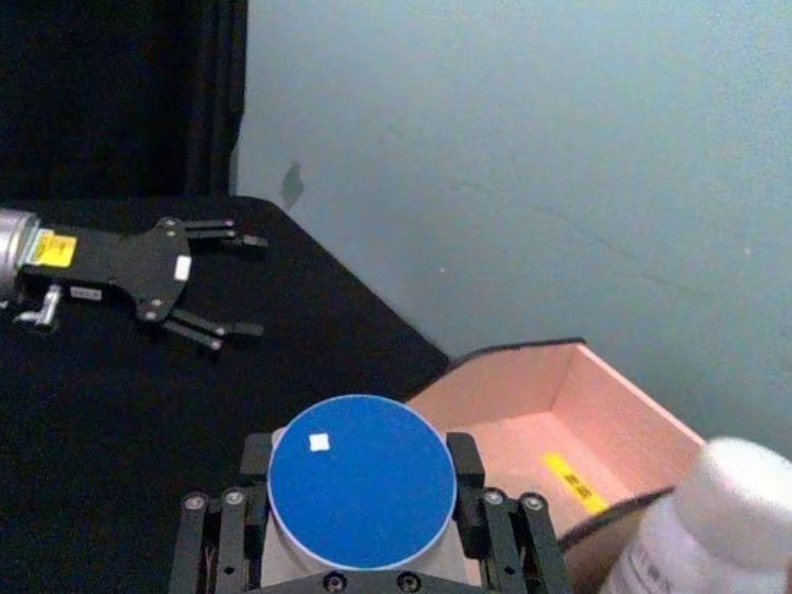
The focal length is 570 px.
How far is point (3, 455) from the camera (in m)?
0.379
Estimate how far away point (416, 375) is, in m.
0.542
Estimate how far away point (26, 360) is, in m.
0.469
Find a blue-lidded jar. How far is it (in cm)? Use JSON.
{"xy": [363, 479], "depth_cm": 13.6}
